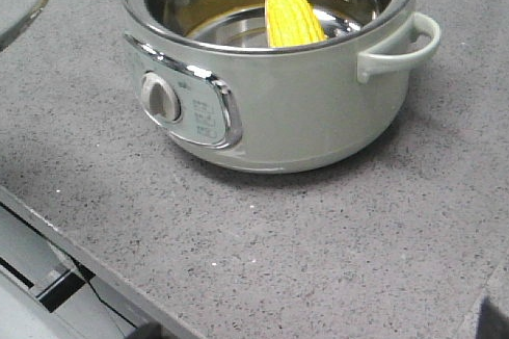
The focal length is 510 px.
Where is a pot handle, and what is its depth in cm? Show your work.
Position in the image: (372, 63)
Edge pixels: (358, 81), (437, 24)
Span in the image = √((437 − 358)² + (81 − 24)²) = 97 px
Actual span ≈ 7.2 cm
Distance from the camera = focal length × actual span / span in the image = 510 × 7.2 / 97 = 37.9 cm
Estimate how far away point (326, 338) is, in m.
0.355
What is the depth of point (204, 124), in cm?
38.7
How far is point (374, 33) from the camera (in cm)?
35.8
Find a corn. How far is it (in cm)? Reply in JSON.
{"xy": [291, 22], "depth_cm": 43.7}
